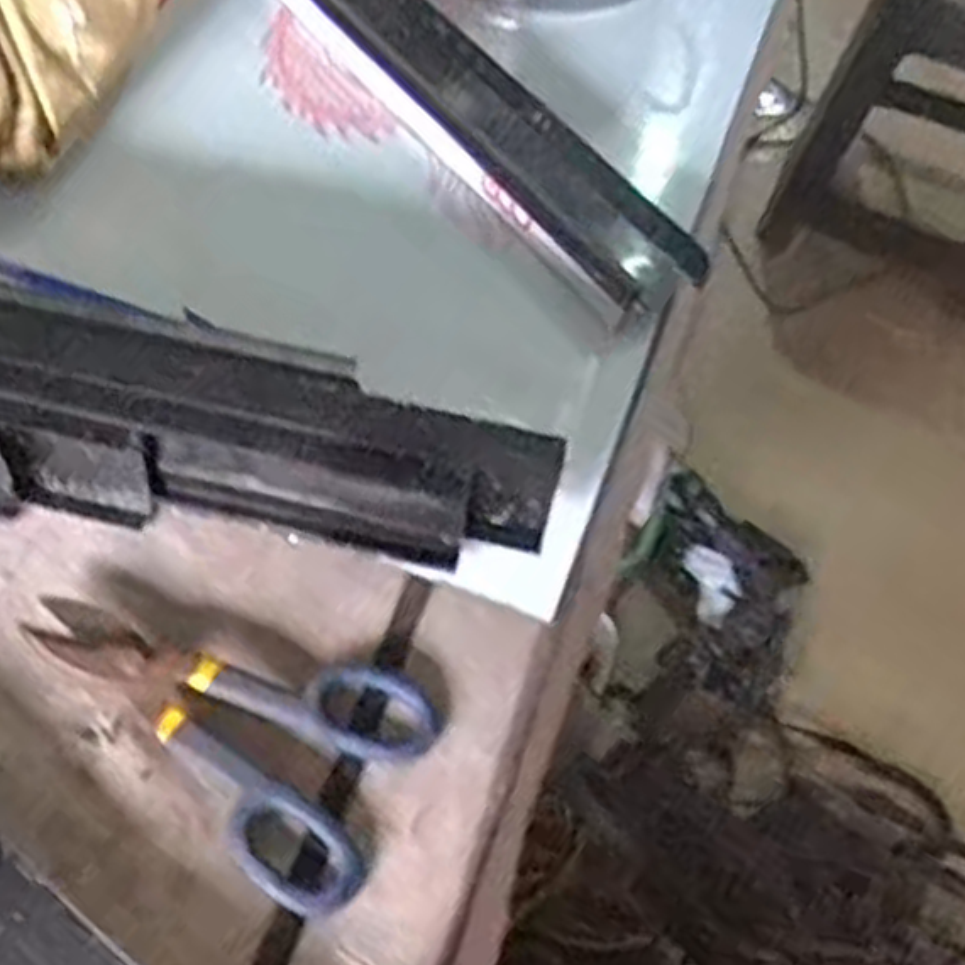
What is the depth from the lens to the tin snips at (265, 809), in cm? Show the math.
Edges: (46, 596), (336, 912)
True size parallel to the image plane ≈ 20.0 cm
Apparent size = sqrt((336 - 46)^2 + (912 - 596)^2) = 429 px
Focal length ≈ 1220 px
Depth = focal length * true size / apparent size = 1220 * 20.0 / 429 = 56.9 cm
